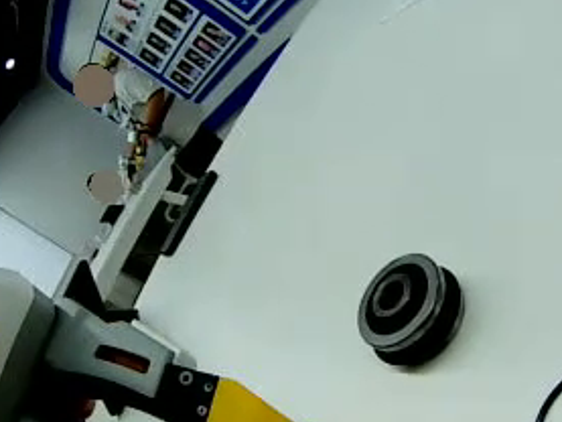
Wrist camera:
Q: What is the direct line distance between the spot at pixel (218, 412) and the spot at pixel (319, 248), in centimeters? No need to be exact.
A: 15 centimeters.
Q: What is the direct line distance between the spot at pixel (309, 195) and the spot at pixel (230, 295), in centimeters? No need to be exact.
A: 11 centimeters.
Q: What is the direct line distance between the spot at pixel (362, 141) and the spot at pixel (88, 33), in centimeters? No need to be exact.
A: 382 centimeters.
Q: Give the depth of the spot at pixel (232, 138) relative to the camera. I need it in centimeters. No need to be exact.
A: 78 centimeters.
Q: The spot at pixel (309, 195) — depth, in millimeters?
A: 341 millimeters.
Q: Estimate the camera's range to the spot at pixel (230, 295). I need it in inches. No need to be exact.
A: 14 inches.
